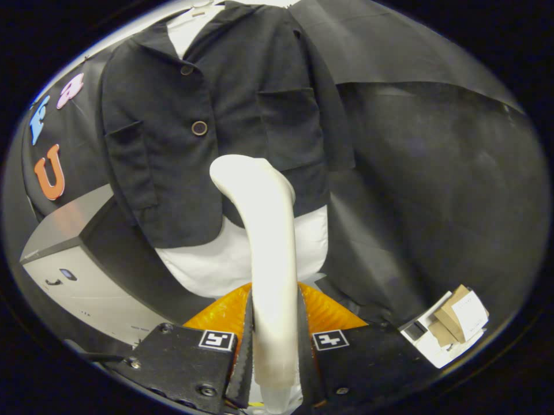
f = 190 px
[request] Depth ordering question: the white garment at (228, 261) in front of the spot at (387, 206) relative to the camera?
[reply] Yes.
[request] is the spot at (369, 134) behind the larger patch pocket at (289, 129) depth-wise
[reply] Yes.
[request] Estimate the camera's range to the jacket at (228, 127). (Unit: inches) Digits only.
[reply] 9.1
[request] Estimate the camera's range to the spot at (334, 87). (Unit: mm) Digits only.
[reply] 268
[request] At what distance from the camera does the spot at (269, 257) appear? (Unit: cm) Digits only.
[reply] 12.1
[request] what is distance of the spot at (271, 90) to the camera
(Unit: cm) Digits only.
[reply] 21.9
